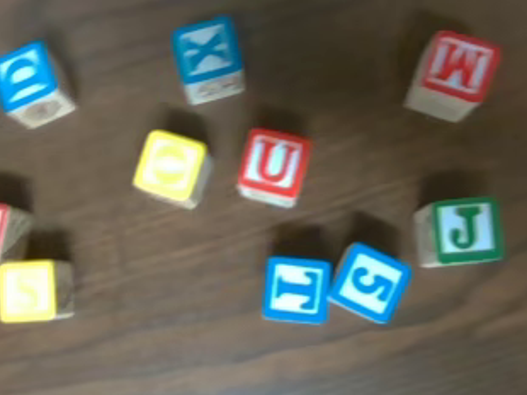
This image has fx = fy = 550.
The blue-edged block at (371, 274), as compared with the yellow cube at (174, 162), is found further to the right in the image.
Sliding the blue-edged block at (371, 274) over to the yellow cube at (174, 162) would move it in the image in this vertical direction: up.
